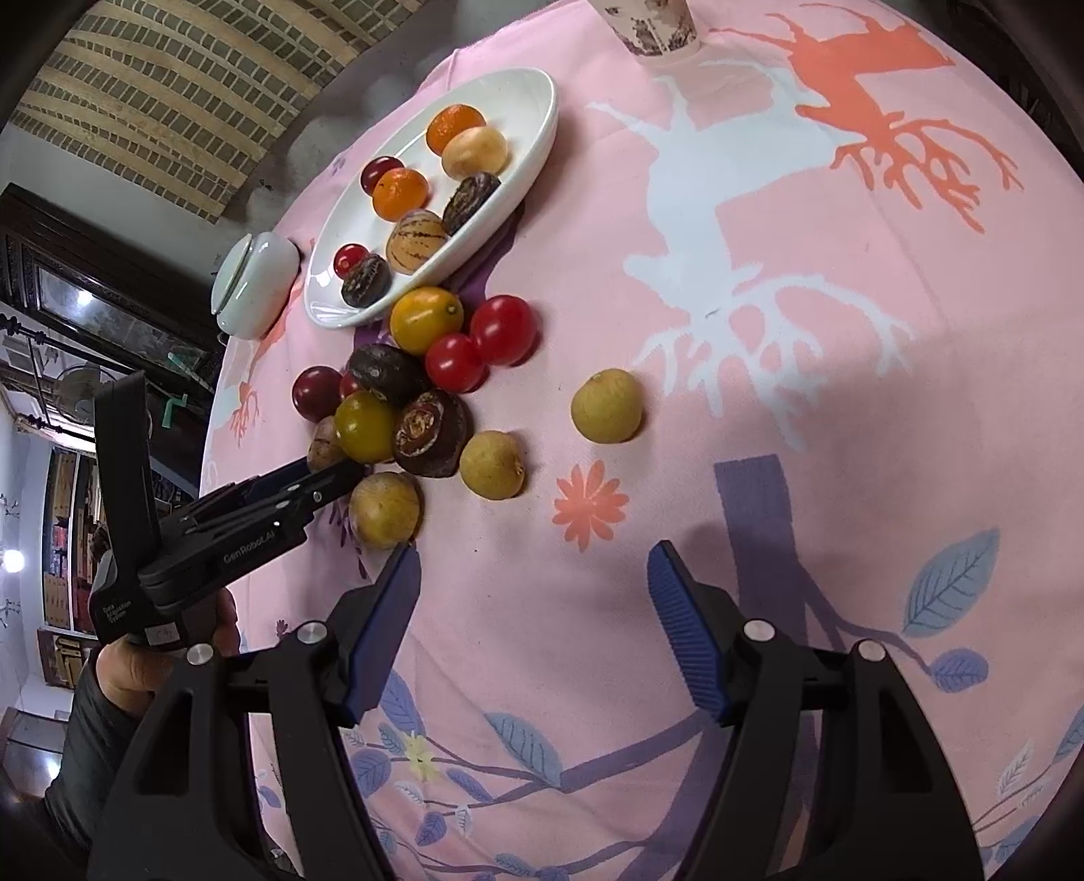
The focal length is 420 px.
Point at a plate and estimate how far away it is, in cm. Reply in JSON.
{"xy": [517, 99], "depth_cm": 23.9}
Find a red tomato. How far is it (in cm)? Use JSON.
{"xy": [502, 325], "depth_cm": 17.6}
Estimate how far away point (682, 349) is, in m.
0.151
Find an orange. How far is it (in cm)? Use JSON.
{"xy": [457, 117], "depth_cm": 22.9}
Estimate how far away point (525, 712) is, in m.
0.150
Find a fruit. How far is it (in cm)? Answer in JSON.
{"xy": [608, 408], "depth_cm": 14.3}
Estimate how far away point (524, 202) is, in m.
0.218
